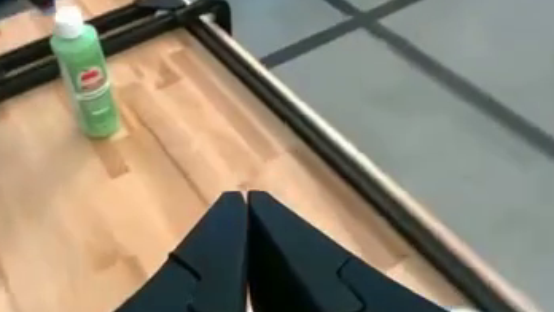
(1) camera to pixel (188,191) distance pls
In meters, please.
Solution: 0.56 meters
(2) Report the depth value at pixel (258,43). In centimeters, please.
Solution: 213 centimeters
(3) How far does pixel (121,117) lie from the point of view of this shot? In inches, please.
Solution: 25 inches
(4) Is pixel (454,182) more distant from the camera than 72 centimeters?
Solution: Yep
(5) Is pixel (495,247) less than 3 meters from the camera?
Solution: Yep
